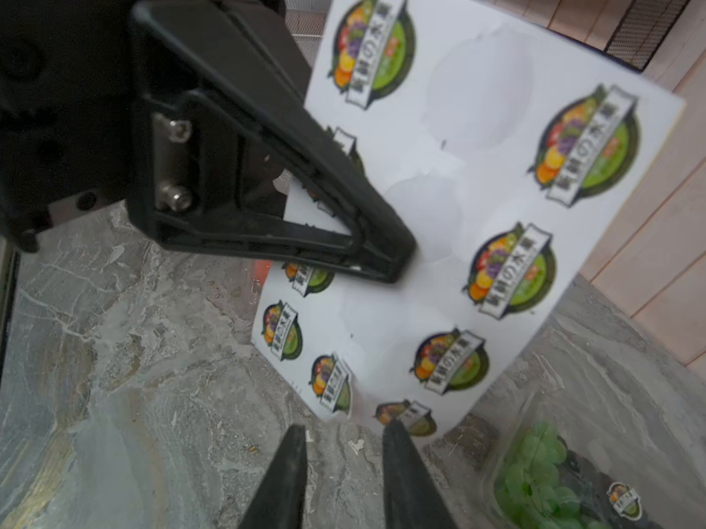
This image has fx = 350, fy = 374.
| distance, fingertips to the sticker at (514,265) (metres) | 0.062 |
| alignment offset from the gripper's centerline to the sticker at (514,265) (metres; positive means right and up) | [0.041, 0.045] |
